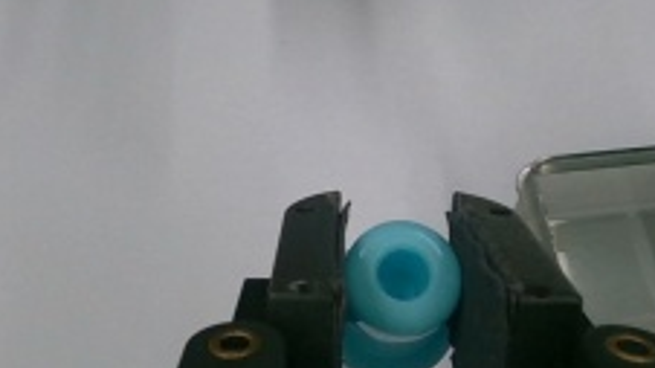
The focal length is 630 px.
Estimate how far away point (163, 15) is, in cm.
26.7
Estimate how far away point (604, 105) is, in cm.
24.1
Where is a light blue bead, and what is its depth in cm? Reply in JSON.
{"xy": [404, 273], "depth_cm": 8.5}
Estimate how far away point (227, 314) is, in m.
0.209
